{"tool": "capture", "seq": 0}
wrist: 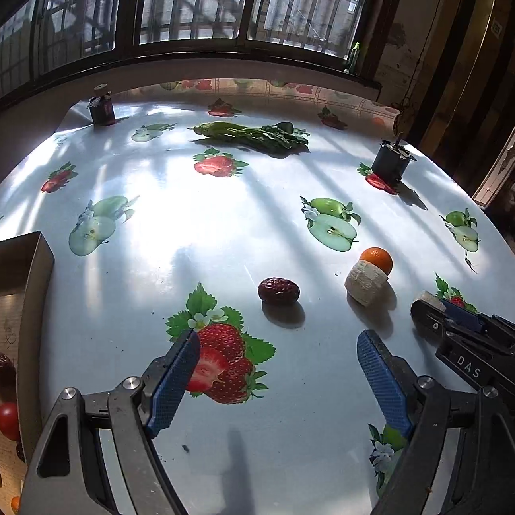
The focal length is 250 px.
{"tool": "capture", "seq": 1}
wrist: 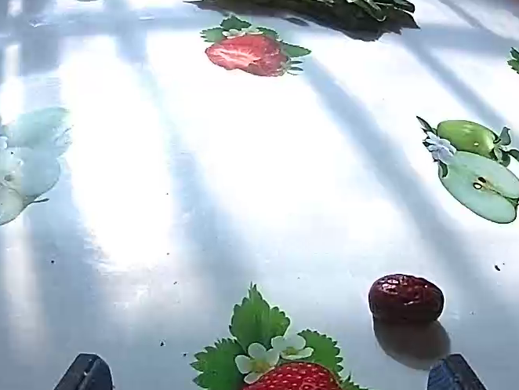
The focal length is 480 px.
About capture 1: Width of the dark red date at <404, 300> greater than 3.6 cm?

no

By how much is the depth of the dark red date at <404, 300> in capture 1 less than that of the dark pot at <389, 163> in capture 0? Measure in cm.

17.5 cm

